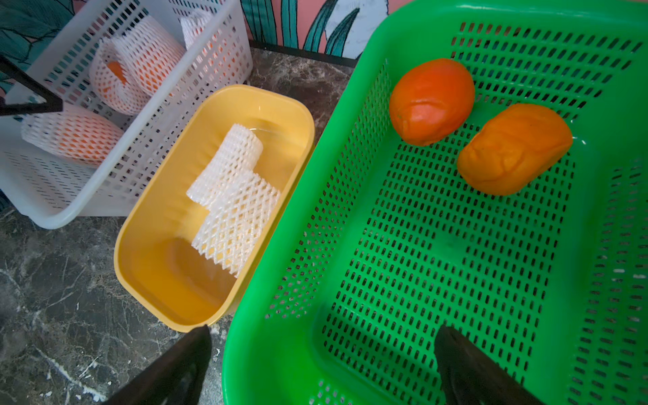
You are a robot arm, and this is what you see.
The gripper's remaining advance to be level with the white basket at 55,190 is 194 mm.
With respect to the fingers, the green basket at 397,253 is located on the right.
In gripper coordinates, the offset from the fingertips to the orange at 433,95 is 101 mm to the right, 82 mm up and 168 mm forward.
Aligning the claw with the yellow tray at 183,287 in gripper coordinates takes 167 mm to the left and 113 mm down.
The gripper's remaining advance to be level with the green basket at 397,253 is 132 mm.
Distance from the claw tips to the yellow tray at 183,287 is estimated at 246 mm.
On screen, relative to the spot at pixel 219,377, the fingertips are higher.
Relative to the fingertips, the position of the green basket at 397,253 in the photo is higher.
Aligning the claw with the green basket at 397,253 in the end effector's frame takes 78 mm to the right and 59 mm down.
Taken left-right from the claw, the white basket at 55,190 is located 331 mm to the left.
